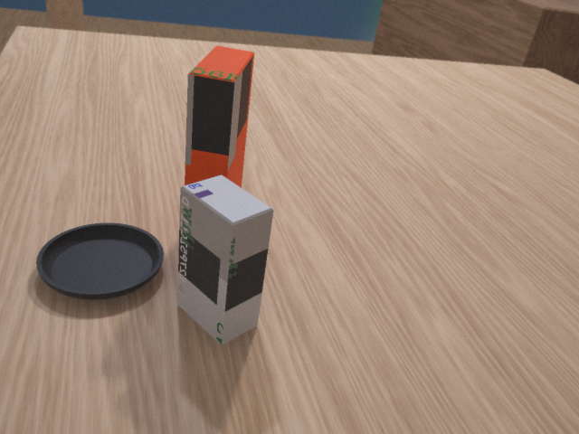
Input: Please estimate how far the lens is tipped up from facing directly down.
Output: 58°
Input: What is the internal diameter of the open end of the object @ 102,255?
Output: 5.5 centimeters
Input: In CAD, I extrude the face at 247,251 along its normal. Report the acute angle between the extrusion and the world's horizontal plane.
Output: 0°
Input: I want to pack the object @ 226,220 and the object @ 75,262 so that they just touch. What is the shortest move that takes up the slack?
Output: 1.7 centimeters
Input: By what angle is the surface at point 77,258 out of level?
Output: 0°
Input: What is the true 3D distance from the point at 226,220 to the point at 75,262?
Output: 10.8 centimeters
